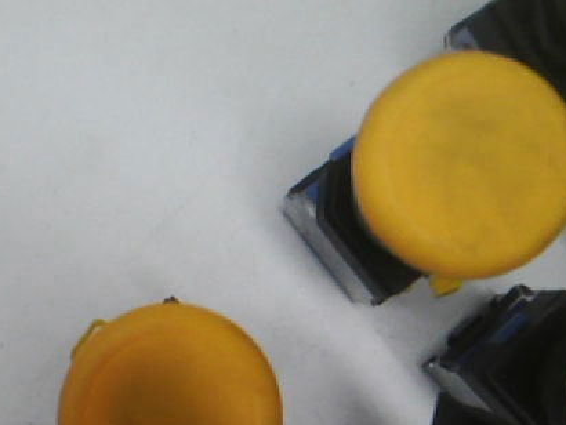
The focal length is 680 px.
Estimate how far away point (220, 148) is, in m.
0.191
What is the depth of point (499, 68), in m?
0.116
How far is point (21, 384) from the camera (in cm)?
18.7
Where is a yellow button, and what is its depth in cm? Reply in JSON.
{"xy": [467, 160], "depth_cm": 11.4}
